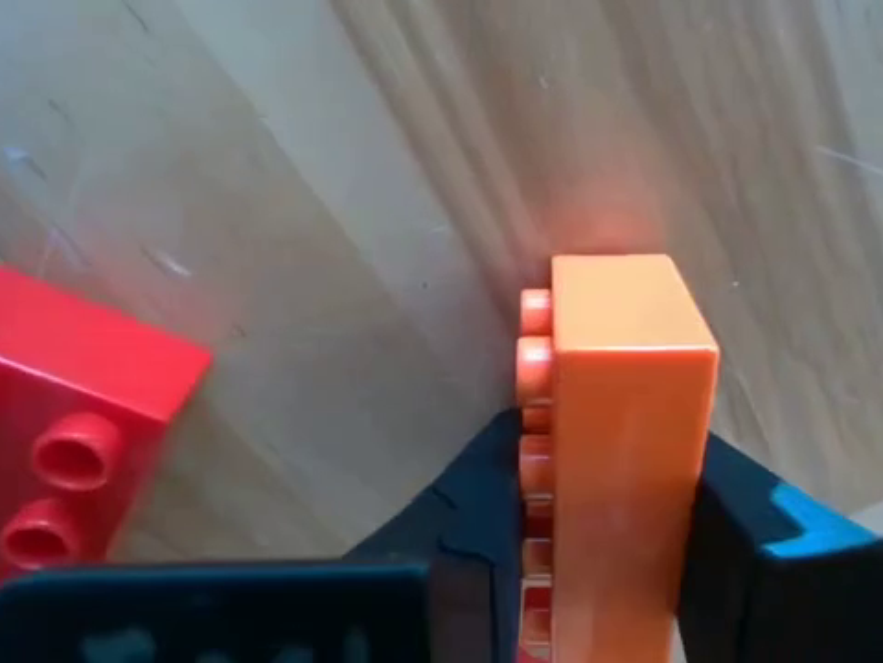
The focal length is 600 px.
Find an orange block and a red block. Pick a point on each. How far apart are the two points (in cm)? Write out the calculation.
Orange block: at (619, 374), depth ≈ 7.3 cm
Red block: at (63, 383), depth ≈ 7.6 cm
Difference in the image plane ≈ 7.1 cm
Depth difference = 7.6 - 7.3 = 0.3 cm
Straight-line distance = √(difference in the image plane² + depth difference²) = √(7.1² + 0.3²) = 7.1 cm
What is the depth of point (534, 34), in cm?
8.4
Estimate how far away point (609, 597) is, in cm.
8.6
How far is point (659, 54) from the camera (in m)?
0.088
